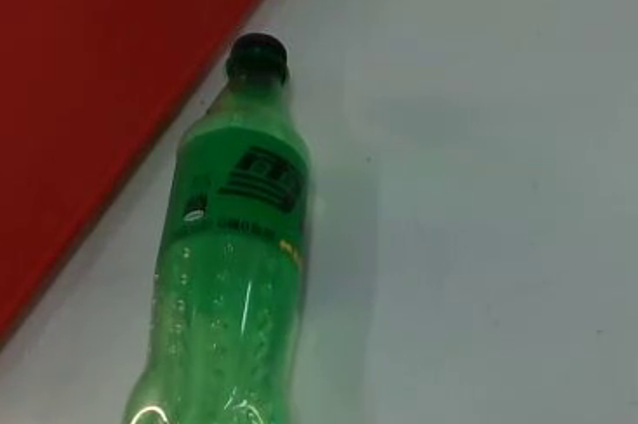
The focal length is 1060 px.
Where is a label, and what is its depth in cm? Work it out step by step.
Position in the image: (240, 181)
Opposite edges: (175, 183), (304, 201)
Size in the image = √((304 − 175)² + (201 − 183)²) = 130 px
Actual size ≈ 5.6 cm
Distance = focal length × actual size / size in the image = 1060 × 5.6 / 130 = 45.7 cm
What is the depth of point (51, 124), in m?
0.556
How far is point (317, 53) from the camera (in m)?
0.587
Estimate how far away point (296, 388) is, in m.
0.450
